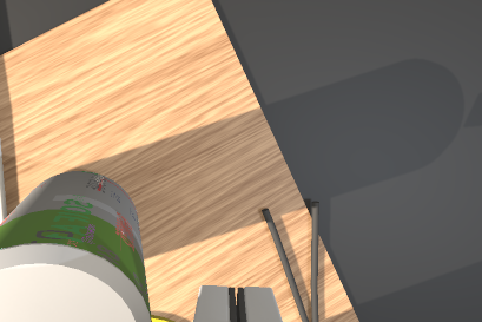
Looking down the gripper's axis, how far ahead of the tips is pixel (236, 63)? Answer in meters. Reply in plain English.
Around 0.140 metres to go.
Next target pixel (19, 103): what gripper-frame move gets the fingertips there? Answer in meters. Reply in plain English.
Shift 0.111 metres left, 0.037 metres up and 0.108 metres forward.
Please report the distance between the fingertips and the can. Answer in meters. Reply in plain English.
Estimated at 0.059 metres.
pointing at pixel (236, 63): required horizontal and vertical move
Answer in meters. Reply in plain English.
0.006 metres right and 0.053 metres up in the gripper's own frame.
